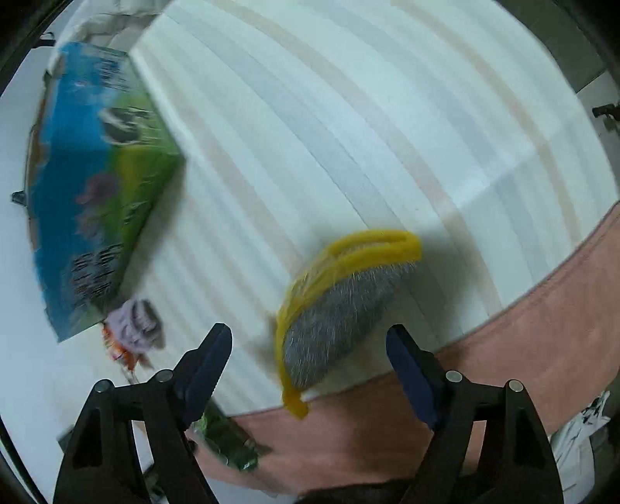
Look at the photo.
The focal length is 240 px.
**Please report the distance between the lens and the point at (x=334, y=320). Roughly is fine.**
It's roughly 12cm from the lens.

**Give the depth of the point at (x=402, y=72) relative to the camera. Roughly is fine.**
Approximately 9cm.

**Is the point at (x=425, y=327) at less than 30cm from the camera?**
Yes

**What's the camera depth reading for the point at (x=311, y=450)? Roughly is fine.**
20cm.

